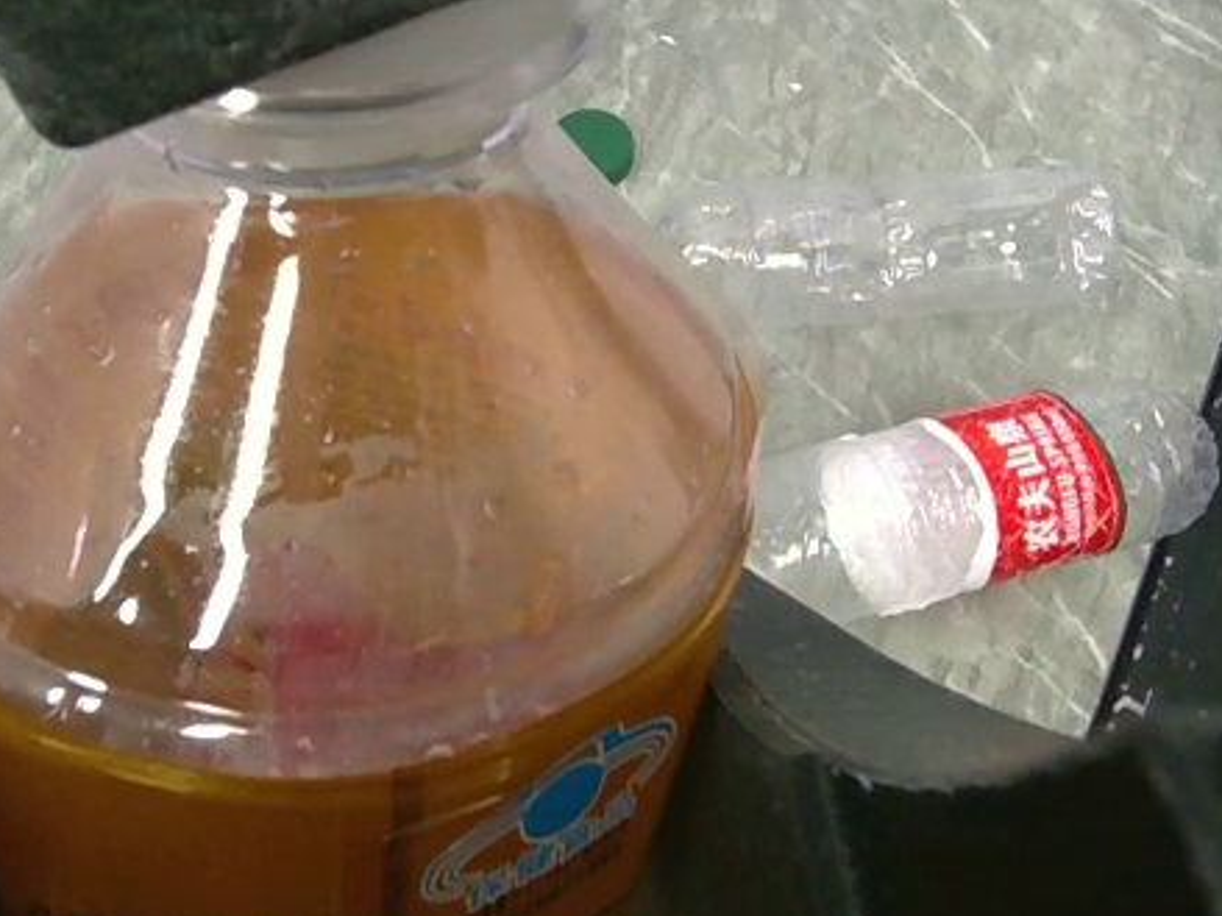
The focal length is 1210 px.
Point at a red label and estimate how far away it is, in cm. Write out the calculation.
Pixel: (1028, 435)
Edges: (1011, 402), (1064, 560)
Apparent size = √((1064 − 1011)² + (560 − 402)²) = 167 px
True size ≈ 5.8 cm
Distance = focal length × true size ÷ apparent size = 1210 × 5.8 ÷ 167 = 42.0 cm
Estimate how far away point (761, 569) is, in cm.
46.7
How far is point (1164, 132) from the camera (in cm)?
56.0
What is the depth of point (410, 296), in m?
0.073
